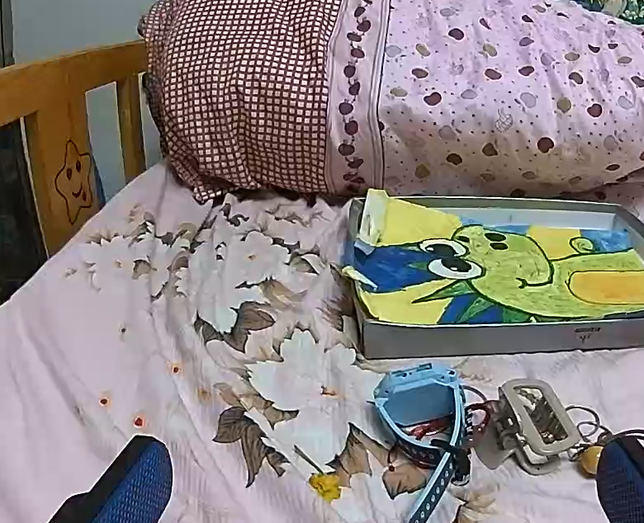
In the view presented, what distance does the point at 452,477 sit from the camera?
266 millimetres

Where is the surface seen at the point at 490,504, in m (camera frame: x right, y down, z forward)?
(0.092, 0.137, 0.251)

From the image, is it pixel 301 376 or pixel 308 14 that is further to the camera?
pixel 308 14

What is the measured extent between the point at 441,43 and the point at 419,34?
0.030 m

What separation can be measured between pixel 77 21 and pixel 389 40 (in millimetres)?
1053

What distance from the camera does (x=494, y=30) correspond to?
0.579m

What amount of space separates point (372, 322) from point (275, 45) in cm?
39.8

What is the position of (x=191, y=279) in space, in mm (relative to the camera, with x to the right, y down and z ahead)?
(-126, 16, 476)

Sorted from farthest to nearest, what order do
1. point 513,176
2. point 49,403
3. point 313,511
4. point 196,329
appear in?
1. point 513,176
2. point 196,329
3. point 49,403
4. point 313,511

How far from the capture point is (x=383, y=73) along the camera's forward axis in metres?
0.573

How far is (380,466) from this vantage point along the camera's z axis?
0.284 m

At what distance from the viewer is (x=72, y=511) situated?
0.255 feet

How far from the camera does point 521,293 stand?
46.0 centimetres

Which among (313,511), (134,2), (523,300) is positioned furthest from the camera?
(134,2)

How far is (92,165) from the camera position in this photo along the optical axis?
0.616 m

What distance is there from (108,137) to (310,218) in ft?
3.150

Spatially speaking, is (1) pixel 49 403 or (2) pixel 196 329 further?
(2) pixel 196 329

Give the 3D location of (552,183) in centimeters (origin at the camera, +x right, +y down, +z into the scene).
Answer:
(28.7, -10.2, 58.6)

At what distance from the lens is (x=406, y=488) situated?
26.8 centimetres

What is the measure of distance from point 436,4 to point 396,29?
0.260 feet

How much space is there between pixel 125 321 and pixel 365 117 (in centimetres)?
34.1

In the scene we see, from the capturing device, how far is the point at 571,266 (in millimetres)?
501

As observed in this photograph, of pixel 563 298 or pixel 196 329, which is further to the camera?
pixel 563 298
